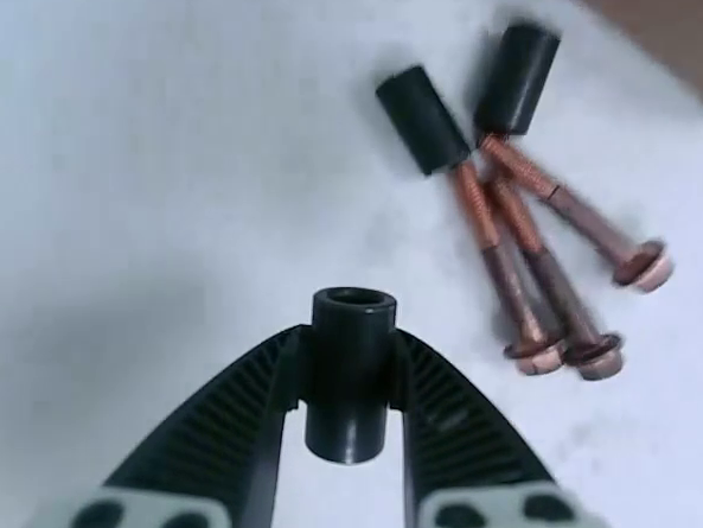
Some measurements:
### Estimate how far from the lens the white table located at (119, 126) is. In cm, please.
Approx. 18.0 centimetres

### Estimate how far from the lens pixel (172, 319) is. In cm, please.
Approx. 18.3 centimetres

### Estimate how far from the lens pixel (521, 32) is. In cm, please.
Approx. 16.6 centimetres

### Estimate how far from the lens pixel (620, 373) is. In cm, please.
Approx. 18.3 centimetres

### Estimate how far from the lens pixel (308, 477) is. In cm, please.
Approx. 18.5 centimetres

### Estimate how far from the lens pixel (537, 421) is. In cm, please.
Approx. 18.4 centimetres

